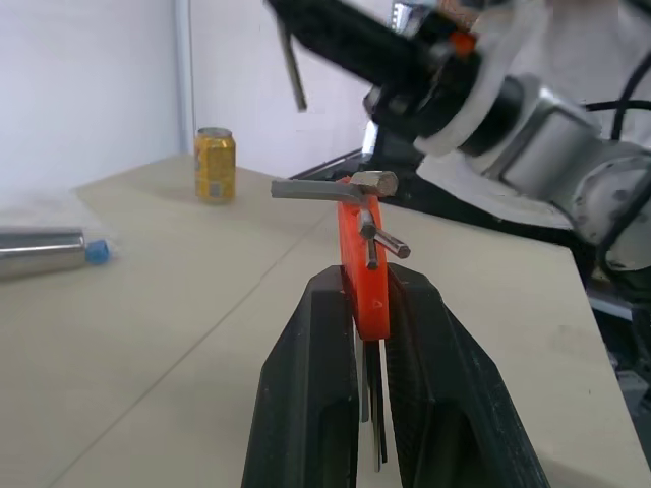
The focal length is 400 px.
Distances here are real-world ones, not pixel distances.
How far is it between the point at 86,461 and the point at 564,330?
48.4 centimetres

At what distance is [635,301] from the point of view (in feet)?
0.759

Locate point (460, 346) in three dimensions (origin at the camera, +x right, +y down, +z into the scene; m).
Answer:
(0.022, 0.017, 0.067)

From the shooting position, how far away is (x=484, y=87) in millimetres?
185

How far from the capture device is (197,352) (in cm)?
36.2

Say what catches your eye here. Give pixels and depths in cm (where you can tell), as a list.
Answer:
- key [294,67]
- holder [362,245]: 7.9 cm

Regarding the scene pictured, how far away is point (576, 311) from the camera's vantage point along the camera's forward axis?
50.8 centimetres

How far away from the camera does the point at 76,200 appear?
0.519m

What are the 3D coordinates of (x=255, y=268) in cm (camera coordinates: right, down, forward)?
(-8.6, 2.8, 49.4)

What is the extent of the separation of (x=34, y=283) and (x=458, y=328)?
48.3cm

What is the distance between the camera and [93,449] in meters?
0.270

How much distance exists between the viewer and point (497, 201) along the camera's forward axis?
731mm

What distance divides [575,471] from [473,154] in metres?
0.260

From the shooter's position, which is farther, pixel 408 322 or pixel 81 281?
pixel 81 281

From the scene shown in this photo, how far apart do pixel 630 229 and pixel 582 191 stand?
0.031 meters

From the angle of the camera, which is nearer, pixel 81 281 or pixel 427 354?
pixel 427 354

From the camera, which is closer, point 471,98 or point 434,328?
point 434,328

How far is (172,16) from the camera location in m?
0.935
